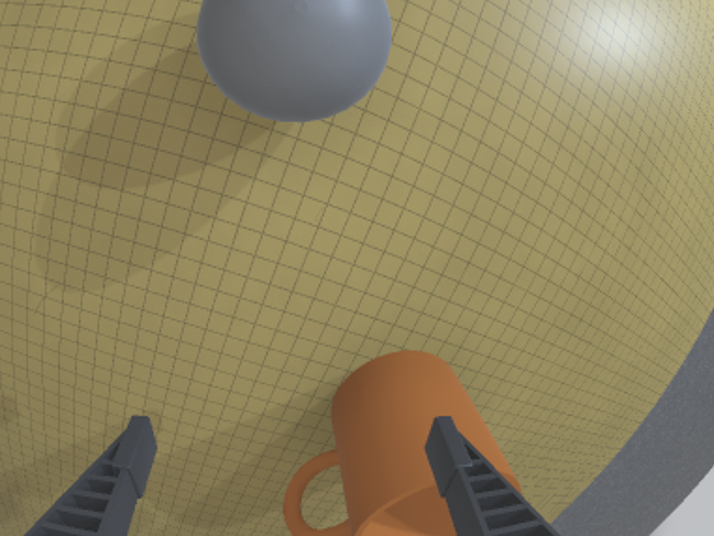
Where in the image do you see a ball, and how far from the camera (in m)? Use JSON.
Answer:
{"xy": [295, 32], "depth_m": 0.094}

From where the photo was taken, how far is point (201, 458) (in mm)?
221

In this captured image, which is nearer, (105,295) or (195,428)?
(105,295)

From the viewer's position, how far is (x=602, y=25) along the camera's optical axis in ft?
0.56

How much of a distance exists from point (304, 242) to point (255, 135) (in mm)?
54

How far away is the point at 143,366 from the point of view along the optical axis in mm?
190

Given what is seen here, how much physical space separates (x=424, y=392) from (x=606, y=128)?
183mm

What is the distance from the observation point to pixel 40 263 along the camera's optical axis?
0.514 feet

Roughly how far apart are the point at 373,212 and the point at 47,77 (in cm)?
16.9

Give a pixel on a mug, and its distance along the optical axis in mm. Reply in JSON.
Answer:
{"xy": [392, 461], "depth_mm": 150}

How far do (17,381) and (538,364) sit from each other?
0.34m

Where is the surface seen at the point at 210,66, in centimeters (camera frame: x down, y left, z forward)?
(-6.5, 4.3, 10.8)

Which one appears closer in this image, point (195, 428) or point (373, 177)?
point (373, 177)

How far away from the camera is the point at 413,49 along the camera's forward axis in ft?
0.53

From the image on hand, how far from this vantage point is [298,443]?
0.23 m

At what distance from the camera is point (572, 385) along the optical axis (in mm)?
261

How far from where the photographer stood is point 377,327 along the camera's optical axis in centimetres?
20.8

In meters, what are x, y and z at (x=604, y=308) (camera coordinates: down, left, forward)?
(0.022, -0.174, 0.240)
